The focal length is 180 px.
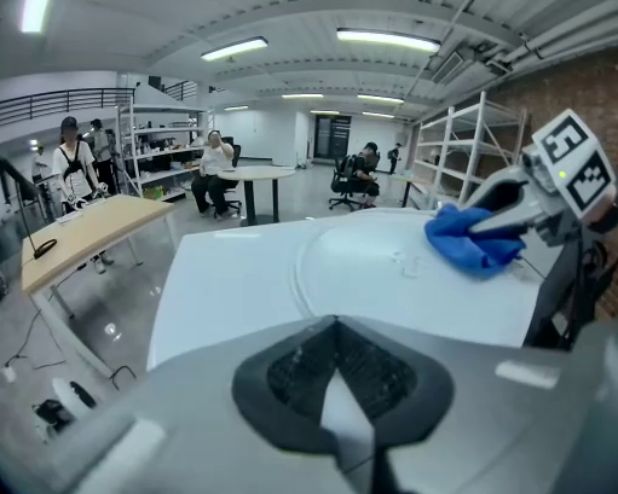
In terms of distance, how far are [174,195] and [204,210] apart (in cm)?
111.0

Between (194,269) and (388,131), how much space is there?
5854mm

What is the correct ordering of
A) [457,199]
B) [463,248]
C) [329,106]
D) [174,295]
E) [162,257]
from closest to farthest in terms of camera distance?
[174,295], [463,248], [162,257], [457,199], [329,106]

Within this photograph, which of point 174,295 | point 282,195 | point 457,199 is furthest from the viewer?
point 282,195

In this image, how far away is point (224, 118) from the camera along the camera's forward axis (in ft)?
17.038

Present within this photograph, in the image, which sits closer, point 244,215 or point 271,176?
point 271,176

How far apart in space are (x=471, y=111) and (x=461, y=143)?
1.365 ft

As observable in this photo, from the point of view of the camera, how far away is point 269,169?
227.1 centimetres

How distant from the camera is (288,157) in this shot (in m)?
5.332

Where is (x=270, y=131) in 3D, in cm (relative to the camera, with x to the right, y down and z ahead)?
(-130.4, -365.4, 506.6)

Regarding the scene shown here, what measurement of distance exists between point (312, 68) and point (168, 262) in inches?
160.80

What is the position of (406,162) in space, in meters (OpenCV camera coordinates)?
(2.910, -2.505, 4.587)

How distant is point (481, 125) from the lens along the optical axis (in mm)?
1114

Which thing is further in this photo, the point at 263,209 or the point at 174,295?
the point at 263,209

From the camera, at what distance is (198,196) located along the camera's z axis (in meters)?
2.496

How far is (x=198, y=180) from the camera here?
240.1 centimetres

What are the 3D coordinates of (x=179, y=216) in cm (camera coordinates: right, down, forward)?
(-205.7, -43.2, 257.1)

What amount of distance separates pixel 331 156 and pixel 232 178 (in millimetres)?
4172

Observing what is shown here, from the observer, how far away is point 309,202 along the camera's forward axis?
3449 millimetres

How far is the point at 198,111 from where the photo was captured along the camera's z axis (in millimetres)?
3119

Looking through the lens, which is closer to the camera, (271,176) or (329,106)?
(271,176)

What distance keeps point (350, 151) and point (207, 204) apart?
4.229m

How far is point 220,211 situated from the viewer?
2594 millimetres
